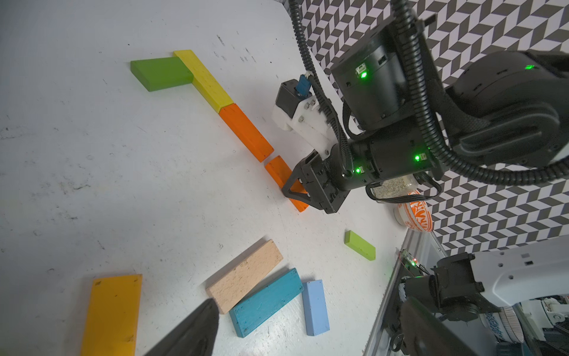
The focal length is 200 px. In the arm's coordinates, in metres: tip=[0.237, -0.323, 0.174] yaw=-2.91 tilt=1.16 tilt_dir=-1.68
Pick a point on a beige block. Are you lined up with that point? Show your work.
Beige block: at (244, 275)
Spot straight below the gripper: (206, 314)
Offset right in the picture ≈ 0.030 m
Offset up in the picture ≈ 0.035 m
Picture right, in the arm's axes = (cos(yaw), sin(yaw)) = (cos(-2.91), sin(-2.91)) = (-0.973, -0.230)
Picture up, in the arm's axes = (-sin(yaw), cos(yaw)) = (0.230, -0.973)
Move = offset right × picture right + offset up × picture up = 0.030 × (-0.973, -0.230) + 0.035 × (0.230, -0.973) = (-0.021, -0.041) m
New position = tip + move = (0.237, -0.323) + (-0.021, -0.041) = (0.216, -0.364) m
Length of the move = √((-0.021)² + (-0.041)²) = 0.046 m
Lined up (within 0.02 m)? 0.046 ≥ 0.02, so no
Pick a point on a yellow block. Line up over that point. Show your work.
Yellow block: at (202, 80)
Spot straight below the gripper: (206, 314)
Offset right in the picture ≈ -0.077 m
Offset up in the picture ≈ 0.265 m
Picture right, in the arm's axes = (cos(yaw), sin(yaw)) = (cos(-2.91), sin(-2.91)) = (-0.973, -0.230)
Picture up, in the arm's axes = (-sin(yaw), cos(yaw)) = (0.230, -0.973)
Move = offset right × picture right + offset up × picture up = -0.077 × (-0.973, -0.230) + 0.265 × (0.230, -0.973) = (0.136, -0.240) m
New position = tip + move = (0.237, -0.323) + (0.136, -0.240) = (0.373, -0.563) m
Length of the move = √(0.136² + (-0.240)²) = 0.276 m
Already lined up (within 0.02 m)? 0.276 ≥ 0.02, so no
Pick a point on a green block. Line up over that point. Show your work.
Green block: at (159, 71)
Spot straight below the gripper: (206, 314)
Offset right in the picture ≈ -0.122 m
Offset up in the picture ≈ 0.239 m
Picture right, in the arm's axes = (cos(yaw), sin(yaw)) = (cos(-2.91), sin(-2.91)) = (-0.973, -0.230)
Picture up, in the arm's axes = (-sin(yaw), cos(yaw)) = (0.230, -0.973)
Move = offset right × picture right + offset up × picture up = -0.122 × (-0.973, -0.230) + 0.239 × (0.230, -0.973) = (0.174, -0.204) m
New position = tip + move = (0.237, -0.323) + (0.174, -0.204) = (0.411, -0.527) m
Length of the move = √(0.174² + (-0.204)²) = 0.268 m
Already lined up (within 0.02 m)? 0.268 ≥ 0.02, so no
